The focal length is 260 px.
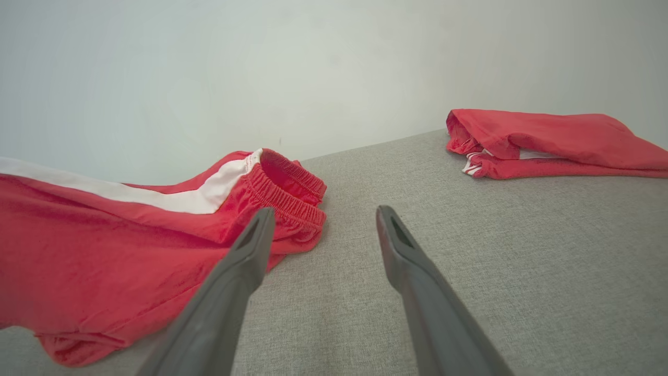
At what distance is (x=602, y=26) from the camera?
1.621 feet

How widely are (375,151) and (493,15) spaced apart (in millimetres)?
392

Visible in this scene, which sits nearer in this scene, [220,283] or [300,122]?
[220,283]

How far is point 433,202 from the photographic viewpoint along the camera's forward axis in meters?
0.26

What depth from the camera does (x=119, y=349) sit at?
0.692 feet

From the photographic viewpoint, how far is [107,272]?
0.723ft

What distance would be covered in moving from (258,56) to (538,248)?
57.0 cm

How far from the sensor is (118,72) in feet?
1.74

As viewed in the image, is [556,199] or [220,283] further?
[556,199]

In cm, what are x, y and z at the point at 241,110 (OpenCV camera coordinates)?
(-20.7, -21.6, 57.7)

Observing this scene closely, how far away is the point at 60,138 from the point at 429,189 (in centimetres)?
82.0

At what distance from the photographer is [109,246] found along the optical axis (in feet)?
0.77

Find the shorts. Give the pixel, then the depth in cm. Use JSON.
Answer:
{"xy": [105, 241], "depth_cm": 23.7}

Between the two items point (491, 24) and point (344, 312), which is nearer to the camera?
point (344, 312)

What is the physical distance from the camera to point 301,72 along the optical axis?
1.781ft

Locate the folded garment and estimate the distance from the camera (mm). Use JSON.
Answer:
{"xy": [554, 143], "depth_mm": 256}

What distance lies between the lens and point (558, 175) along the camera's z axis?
0.26m

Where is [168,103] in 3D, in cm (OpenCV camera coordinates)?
(-36.4, -22.9, 56.3)

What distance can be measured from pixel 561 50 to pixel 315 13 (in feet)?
1.71
